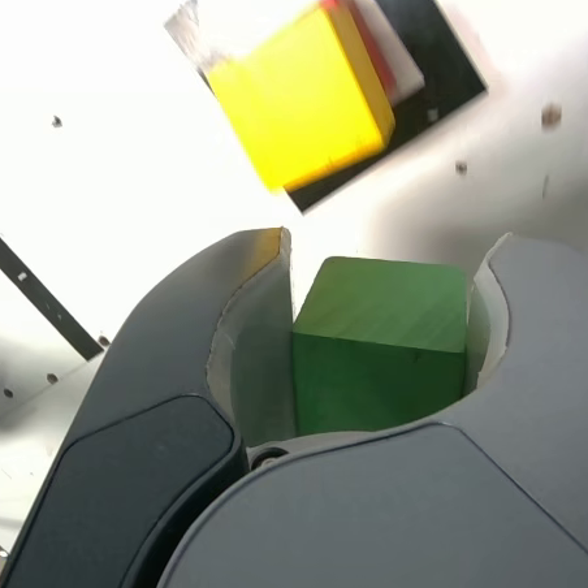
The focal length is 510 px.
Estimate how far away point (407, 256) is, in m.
0.24
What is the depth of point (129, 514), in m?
0.06
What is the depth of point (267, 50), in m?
0.14
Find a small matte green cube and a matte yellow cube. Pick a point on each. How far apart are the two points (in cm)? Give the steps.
Small matte green cube: at (380, 324), depth ≈ 11.8 cm
Matte yellow cube: at (306, 104), depth ≈ 14.5 cm
Offset across the image ≈ 6.3 cm
Depth offset = 14.5 - 11.8 = 2.7 cm
Straight-line distance = sqrt(offset across the image^2 + depth offset^2) = sqrt(6.3^2 + 2.7^2) = 6.9 cm
